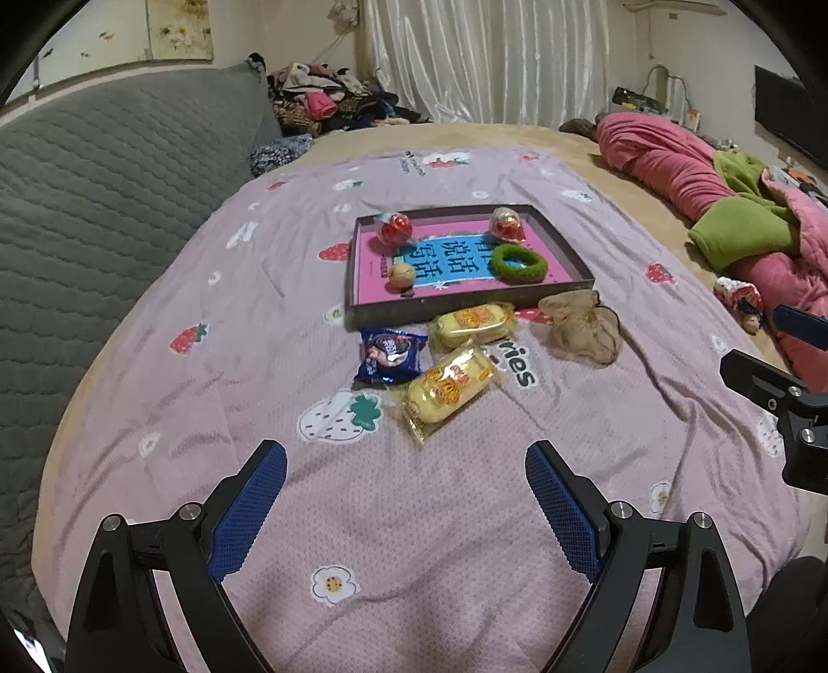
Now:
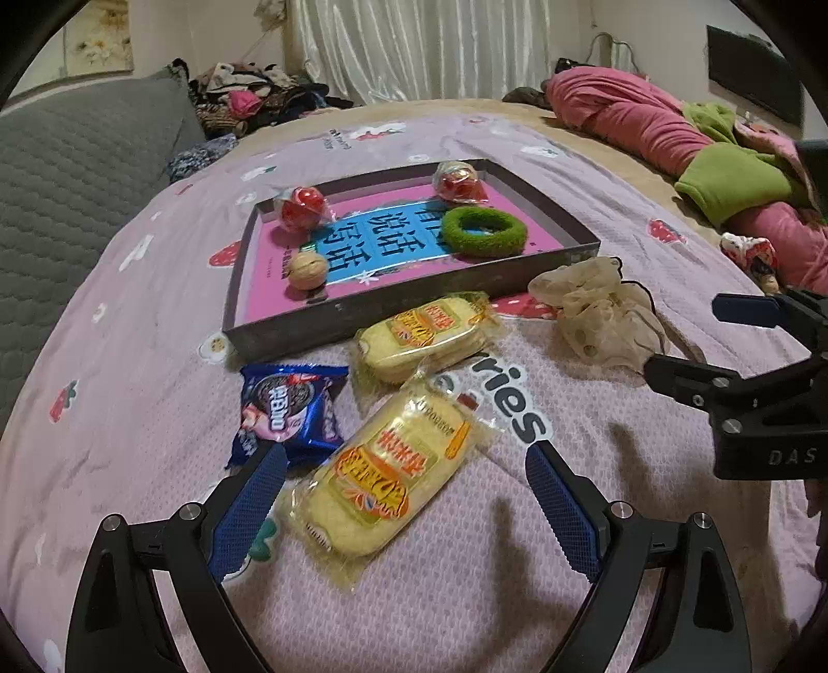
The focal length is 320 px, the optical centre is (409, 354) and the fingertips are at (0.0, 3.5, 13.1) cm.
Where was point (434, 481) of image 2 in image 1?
[472, 389]
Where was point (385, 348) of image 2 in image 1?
[452, 326]
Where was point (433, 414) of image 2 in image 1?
[475, 358]
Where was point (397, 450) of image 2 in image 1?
[456, 371]
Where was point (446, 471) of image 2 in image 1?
[478, 386]
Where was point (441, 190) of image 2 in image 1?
[493, 229]
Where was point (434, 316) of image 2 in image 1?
[481, 314]
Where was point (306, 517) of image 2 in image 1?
[406, 399]
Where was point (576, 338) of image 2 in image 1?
[561, 336]
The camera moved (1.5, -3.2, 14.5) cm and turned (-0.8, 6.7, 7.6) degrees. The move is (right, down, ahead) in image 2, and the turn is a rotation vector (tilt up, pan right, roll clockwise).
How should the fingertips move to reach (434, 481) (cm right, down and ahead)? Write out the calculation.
Match in image 1: (472, 389)
Lens distortion: small
Corrected for the turn = (472, 389) rotated by (0.8, -6.7, -7.6) degrees = (438, 378)
Shift in y = 378 - 481 = -103 px
Pixels from centre = 378 - 354 = 24 px
Depth = (focal length * move down - pixels from centre * move ahead) / shift = (320 * (-3.2) - 24 * 14.5) / (-103) = (-1024 - 348) / (-103) = -1372 / (-103) = 13.3 cm
Right of the camera ~ 1.1 cm
Down from the camera ~ 5.6 cm
Offset = (right, down, depth) - fingertips = (1.1, 5.6, 13.3) - (0.0, 3.5, 13.1) = (1.1, 2.1, 0.2) cm
Is that point where the fingertips would close? no
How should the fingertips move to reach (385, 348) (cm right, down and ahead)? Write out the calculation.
Match in image 1: (452, 326)
Lens distortion: small
Corrected for the turn = (452, 326) rotated by (0.8, -6.7, -7.6) degrees = (410, 319)
Shift in y = 319 - 348 = -29 px
Pixels from centre = 319 - 354 = -35 px
Depth = (focal length * move down - pixels from centre * move ahead) / shift = (320 * (-3.2) - (-35) * 14.5) / (-29) = (-1024 - (-507.5)) / (-29) = -516.5 / (-29) = 17.8 cm
Right of the camera = (x - centre x) * depth / focal length = (385 - 409) * 17.8 / 320 = -1.3 cm
Down from the camera = (y - centre y) * depth / focal length = (348 - 354) * 17.8 / 320 = -0.3 cm
Offset = (right, down, depth) - fingertips = (-1.3, -0.3, 17.8) - (0.0, 3.5, 13.1) = (-1.3, -3.8, 4.7) cm
Is that point where the fingertips would close? no
